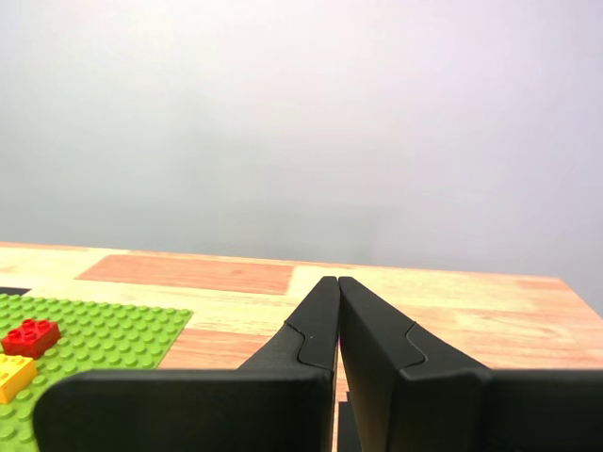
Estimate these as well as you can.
Who's farther from the camera here, point (578, 59) or point (40, 144)?
A. point (40, 144)
B. point (578, 59)
A.
Who's farther from the camera here, point (435, 188) or point (441, 29)?
A. point (441, 29)
B. point (435, 188)
B.
From where this photo was taken, how far away is point (180, 91)?
A. 96.5 cm
B. 45.6 cm
C. 21.6 cm
A.
Depth of point (338, 201) from the viewer?
A. 724.8 cm
B. 378.2 cm
C. 103.0 cm
D. 197.3 cm
C.
